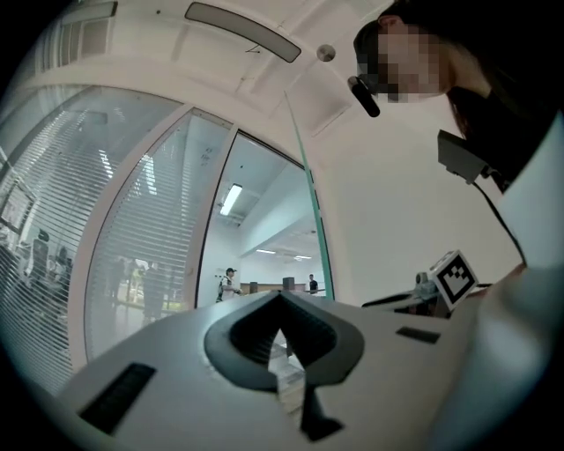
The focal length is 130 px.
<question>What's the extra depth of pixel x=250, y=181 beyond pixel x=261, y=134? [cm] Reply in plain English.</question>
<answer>Pixel x=250, y=181 is more remote from the camera than pixel x=261, y=134 by 212.9 centimetres.</answer>
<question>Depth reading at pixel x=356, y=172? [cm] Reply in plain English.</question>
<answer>From the viewpoint of this photo, pixel x=356, y=172 is 127.2 centimetres away.</answer>
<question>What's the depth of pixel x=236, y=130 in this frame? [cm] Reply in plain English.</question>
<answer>The distance from the camera to pixel x=236, y=130 is 96.0 centimetres.</answer>
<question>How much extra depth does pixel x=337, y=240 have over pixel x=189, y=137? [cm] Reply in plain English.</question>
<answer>From the viewpoint, pixel x=337, y=240 is farther than pixel x=189, y=137 by approximately 49.4 centimetres.</answer>
